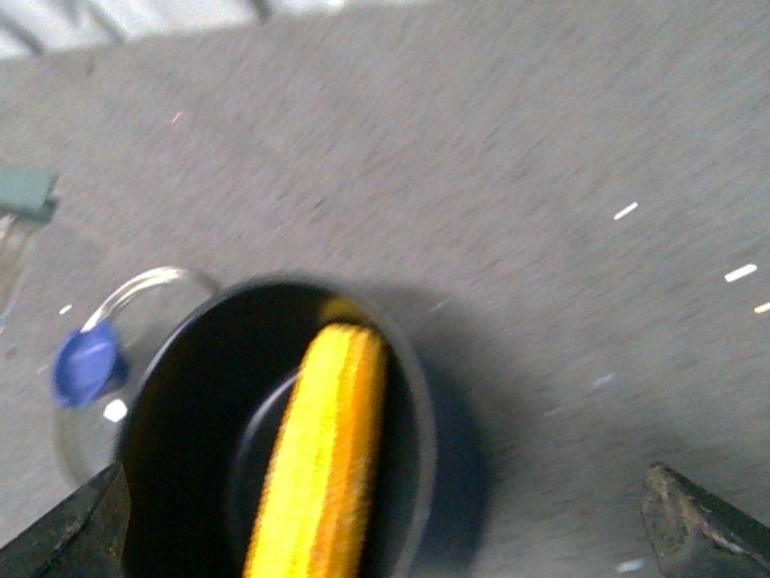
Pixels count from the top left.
> Sideways move to line up with the corn seen at (312, 489), please. [inches]
left 0.5
> What's the distance from the claw tips to the pot seen at (420, 411)? [inches]
5.1
> Report the corn seen at (312, 489)'s offset above or below the gripper's aim line in the gripper frame. [inches]
down 5.2
> How much further along its pointing direction must the tool tip go to reach the level of the corn seen at (312, 489)? [inches]
5.4
